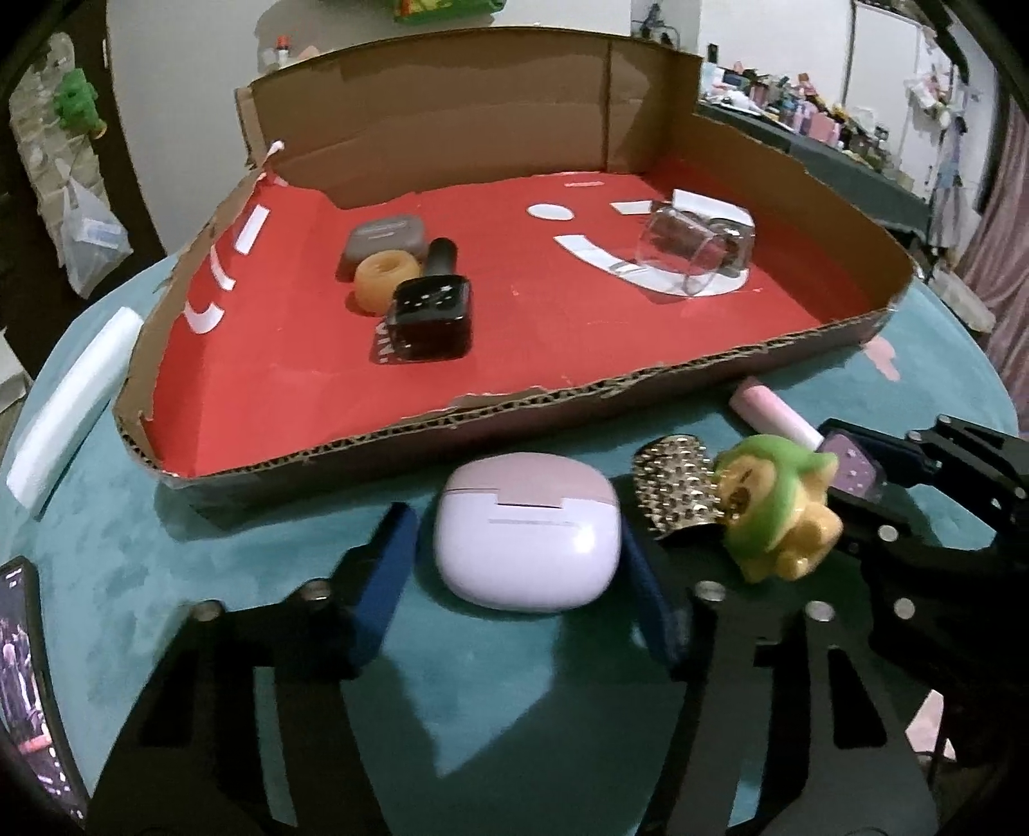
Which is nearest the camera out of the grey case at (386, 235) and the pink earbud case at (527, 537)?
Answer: Pretty sure it's the pink earbud case.
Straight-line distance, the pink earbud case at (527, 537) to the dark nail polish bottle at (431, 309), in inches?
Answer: They're about 4 inches apart.
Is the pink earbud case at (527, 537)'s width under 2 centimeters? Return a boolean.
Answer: false
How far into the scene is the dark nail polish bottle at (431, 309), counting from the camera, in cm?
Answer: Roughly 15 centimeters from the viewpoint.
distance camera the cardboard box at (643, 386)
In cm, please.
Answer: It's about 11 centimeters away.
